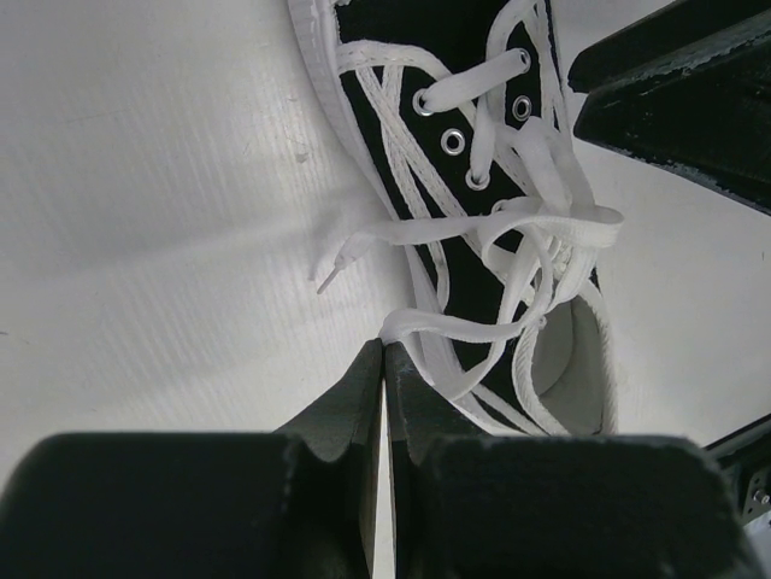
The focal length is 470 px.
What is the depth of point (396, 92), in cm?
15.0
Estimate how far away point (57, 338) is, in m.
0.186
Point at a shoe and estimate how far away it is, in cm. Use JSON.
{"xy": [440, 91], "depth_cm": 15.2}
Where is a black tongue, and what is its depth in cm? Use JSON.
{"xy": [451, 29], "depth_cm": 15.5}
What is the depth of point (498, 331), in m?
0.155
